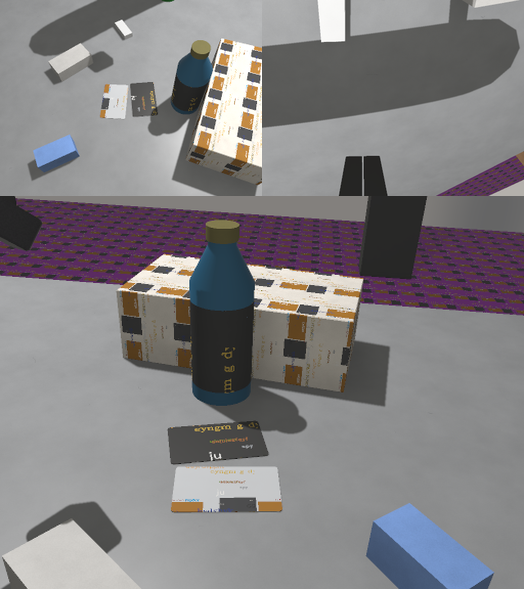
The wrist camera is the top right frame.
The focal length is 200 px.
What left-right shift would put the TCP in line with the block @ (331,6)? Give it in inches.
1.0 left
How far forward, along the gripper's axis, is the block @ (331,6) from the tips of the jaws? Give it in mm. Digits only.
93
